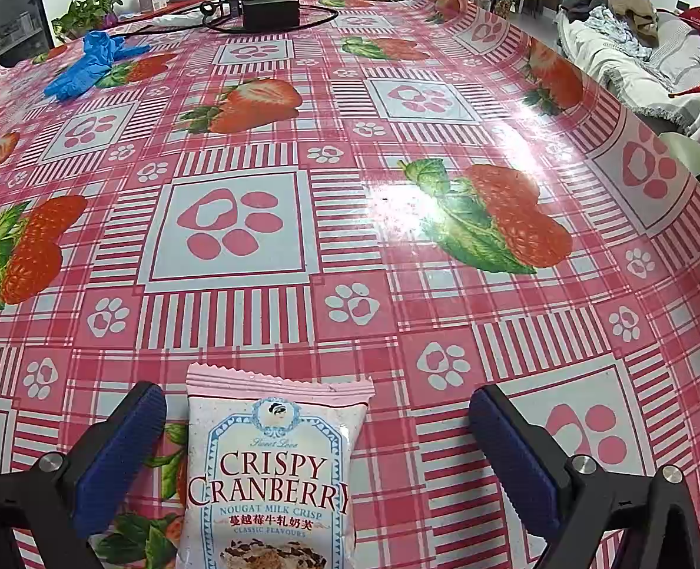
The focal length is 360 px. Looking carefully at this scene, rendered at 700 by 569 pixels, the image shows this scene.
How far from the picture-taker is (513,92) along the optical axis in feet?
0.799

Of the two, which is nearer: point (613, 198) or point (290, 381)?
point (290, 381)

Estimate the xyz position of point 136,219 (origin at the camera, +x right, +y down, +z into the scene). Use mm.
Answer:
(-99, -31, 147)

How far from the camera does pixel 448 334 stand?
127 mm

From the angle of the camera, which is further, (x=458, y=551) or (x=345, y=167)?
(x=345, y=167)

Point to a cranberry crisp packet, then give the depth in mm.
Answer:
(273, 503), 76 mm

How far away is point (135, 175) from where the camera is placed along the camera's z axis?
166mm

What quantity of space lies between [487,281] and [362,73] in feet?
0.673

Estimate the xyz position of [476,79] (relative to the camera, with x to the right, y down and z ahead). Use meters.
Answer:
(0.111, -0.172, 0.260)

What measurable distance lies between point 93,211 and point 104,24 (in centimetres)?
205.0

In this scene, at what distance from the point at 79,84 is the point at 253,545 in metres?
0.380

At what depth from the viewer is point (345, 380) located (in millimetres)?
115

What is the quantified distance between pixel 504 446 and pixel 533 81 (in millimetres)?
282

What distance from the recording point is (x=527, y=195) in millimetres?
176

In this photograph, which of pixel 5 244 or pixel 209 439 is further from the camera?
pixel 5 244

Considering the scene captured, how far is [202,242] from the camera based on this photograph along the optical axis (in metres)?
0.142

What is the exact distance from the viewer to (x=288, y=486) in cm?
7.9

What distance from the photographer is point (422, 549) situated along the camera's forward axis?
0.085 metres
